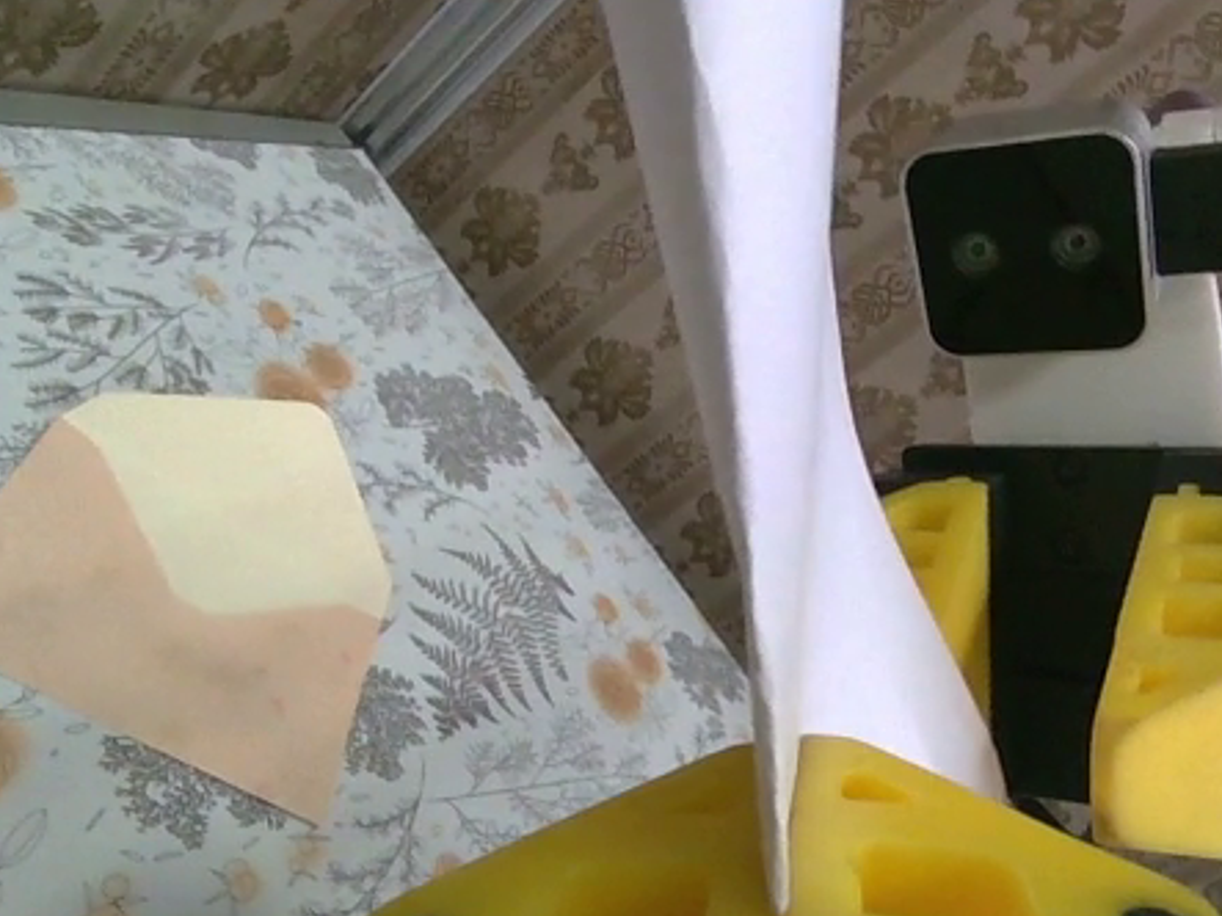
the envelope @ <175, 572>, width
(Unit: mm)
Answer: That'd be about 160 millimeters.
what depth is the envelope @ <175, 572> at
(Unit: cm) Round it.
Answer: Looks like 43 centimeters.
